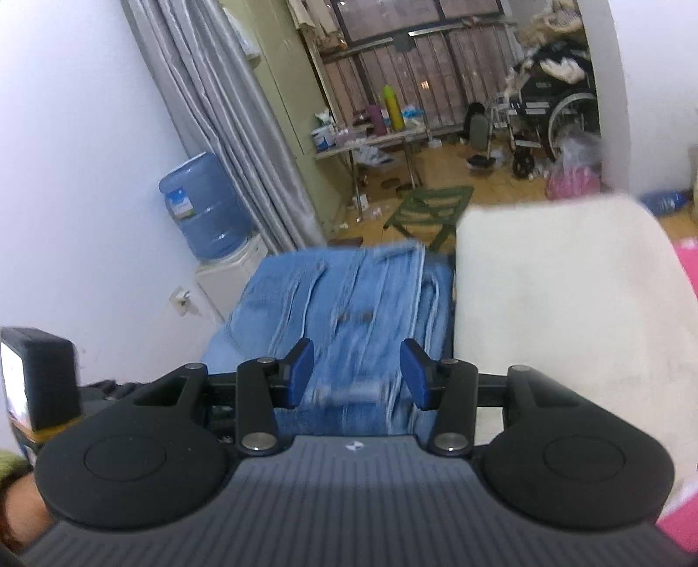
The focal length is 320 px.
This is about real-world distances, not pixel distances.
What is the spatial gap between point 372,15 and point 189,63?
204.4cm

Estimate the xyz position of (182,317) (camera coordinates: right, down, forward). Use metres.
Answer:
(-0.618, 0.160, 1.043)

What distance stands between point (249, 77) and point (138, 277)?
0.84 meters

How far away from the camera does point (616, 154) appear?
1041mm

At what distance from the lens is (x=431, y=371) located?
0.09 meters

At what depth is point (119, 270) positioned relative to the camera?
822 millimetres

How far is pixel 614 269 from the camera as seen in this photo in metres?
0.20

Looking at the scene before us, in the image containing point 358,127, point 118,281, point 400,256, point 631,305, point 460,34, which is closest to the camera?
point 631,305

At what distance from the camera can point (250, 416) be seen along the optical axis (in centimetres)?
6.5

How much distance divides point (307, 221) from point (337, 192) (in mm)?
479

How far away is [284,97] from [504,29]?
1911mm

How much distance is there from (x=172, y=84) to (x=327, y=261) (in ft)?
3.90

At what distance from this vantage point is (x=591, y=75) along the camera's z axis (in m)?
1.02

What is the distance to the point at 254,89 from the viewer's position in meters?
1.08

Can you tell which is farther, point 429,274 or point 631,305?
point 429,274

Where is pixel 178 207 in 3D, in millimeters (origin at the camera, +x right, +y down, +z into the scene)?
(-618, -229, 1006)

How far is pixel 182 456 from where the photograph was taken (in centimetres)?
4.7

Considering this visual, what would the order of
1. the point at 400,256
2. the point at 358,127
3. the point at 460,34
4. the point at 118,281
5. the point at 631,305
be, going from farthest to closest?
the point at 460,34
the point at 358,127
the point at 118,281
the point at 400,256
the point at 631,305

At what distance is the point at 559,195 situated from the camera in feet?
4.22

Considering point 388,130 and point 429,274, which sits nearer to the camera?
point 429,274

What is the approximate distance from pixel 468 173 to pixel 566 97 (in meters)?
0.79

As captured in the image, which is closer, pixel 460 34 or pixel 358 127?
pixel 358 127

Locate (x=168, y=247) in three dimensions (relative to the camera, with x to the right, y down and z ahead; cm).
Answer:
(-66.8, -8.8, 102.5)
